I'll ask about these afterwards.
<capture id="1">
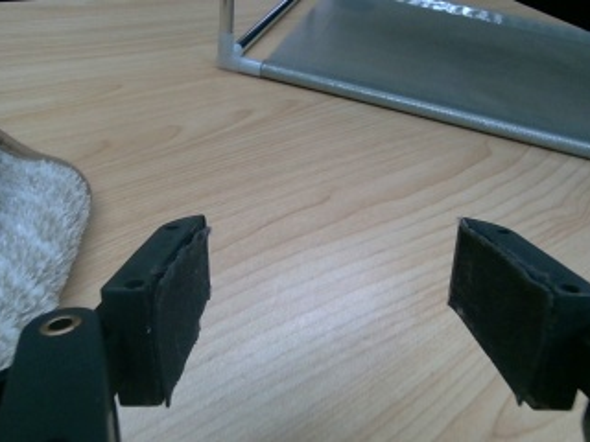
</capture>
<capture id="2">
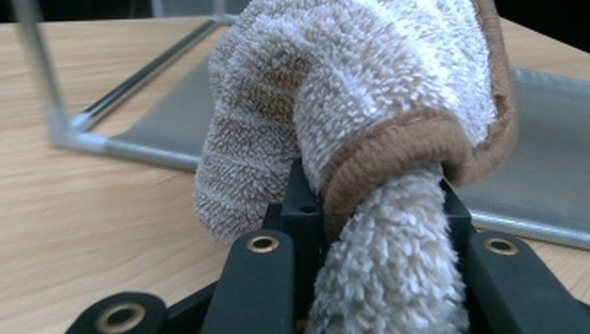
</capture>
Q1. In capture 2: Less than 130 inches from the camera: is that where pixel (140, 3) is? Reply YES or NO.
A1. YES.

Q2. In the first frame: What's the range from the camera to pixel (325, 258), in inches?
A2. That's 7.4 inches.

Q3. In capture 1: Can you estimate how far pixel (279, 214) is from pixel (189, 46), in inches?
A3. About 7.9 inches apart.

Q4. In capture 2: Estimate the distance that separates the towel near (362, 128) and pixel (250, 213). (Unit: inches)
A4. I'd say 2.5 inches.

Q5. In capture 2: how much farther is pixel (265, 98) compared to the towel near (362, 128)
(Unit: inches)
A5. Around 1.3 inches deeper.

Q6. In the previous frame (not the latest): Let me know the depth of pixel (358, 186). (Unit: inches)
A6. Close to 8.9 inches.

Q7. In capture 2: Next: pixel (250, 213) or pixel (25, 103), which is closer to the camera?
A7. The closer one is pixel (250, 213).

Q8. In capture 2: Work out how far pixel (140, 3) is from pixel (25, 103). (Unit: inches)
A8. My estimate is 58.0 inches.

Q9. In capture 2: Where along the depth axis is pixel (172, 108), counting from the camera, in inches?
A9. Pixel (172, 108) sits about 11.6 inches away.

